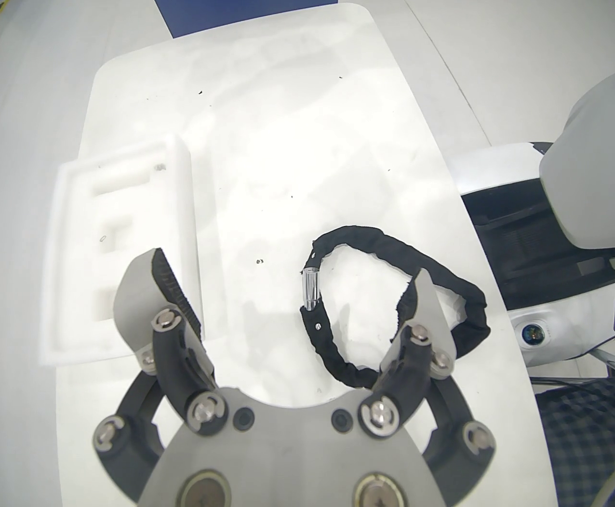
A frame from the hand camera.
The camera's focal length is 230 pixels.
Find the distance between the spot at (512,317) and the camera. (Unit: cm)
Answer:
about 52.2 centimetres
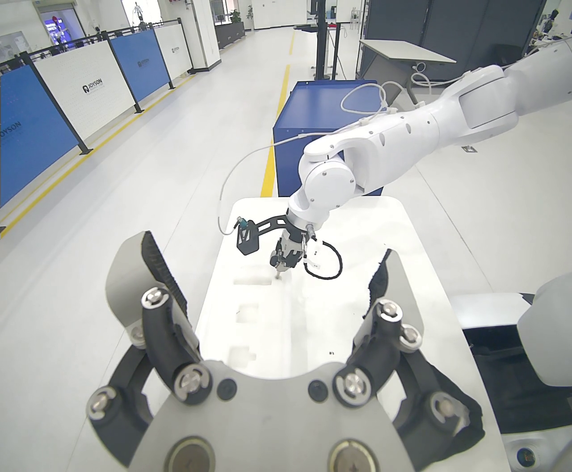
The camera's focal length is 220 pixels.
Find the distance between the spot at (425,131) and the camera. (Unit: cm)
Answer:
about 28.3 centimetres
